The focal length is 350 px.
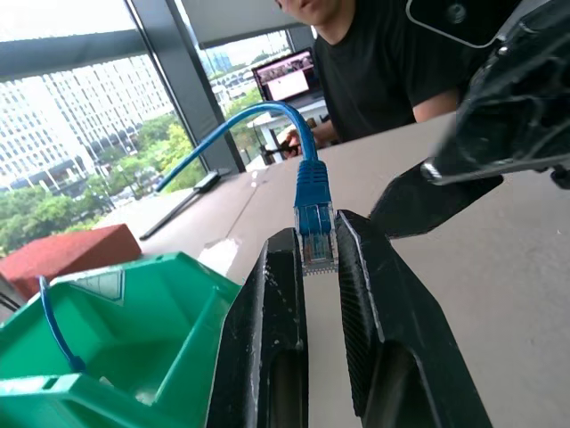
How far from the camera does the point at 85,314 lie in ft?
1.03

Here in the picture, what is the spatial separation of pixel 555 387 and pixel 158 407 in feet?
0.64

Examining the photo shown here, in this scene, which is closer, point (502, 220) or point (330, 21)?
point (502, 220)

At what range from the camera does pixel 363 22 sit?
2.581 feet

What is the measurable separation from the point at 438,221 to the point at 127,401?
0.18 meters

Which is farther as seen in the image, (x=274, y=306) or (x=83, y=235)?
(x=83, y=235)

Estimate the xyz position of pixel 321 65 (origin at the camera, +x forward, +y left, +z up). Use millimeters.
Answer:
(969, -98, 411)

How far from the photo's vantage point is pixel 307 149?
12.1 centimetres

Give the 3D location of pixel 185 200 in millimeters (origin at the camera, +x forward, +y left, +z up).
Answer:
(661, 187, 26)

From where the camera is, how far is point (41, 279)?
31.2cm

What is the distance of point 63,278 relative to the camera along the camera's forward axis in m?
0.31

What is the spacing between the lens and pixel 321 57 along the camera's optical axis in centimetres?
95.0

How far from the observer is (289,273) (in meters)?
0.07

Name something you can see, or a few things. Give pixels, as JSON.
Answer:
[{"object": "blue cable", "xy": [312, 209]}]

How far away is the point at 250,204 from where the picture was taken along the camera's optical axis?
53.8cm

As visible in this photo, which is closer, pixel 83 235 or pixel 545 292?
pixel 545 292

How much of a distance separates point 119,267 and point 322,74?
0.85 m

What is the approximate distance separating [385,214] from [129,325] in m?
0.27
